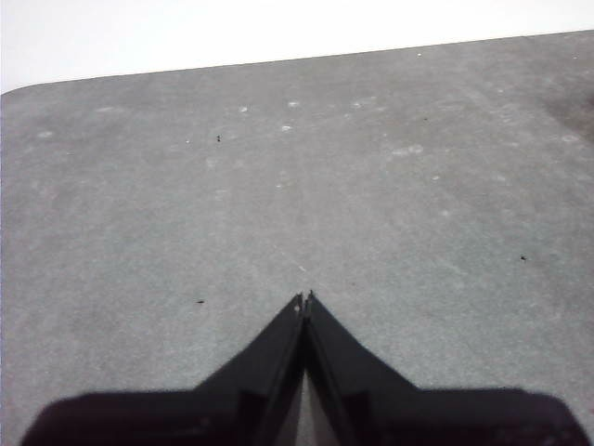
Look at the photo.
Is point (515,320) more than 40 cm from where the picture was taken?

no

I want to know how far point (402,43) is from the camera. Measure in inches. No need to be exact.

27 in

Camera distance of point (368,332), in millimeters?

245 mm

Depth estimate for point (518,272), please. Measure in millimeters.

276 mm

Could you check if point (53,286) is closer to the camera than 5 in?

no

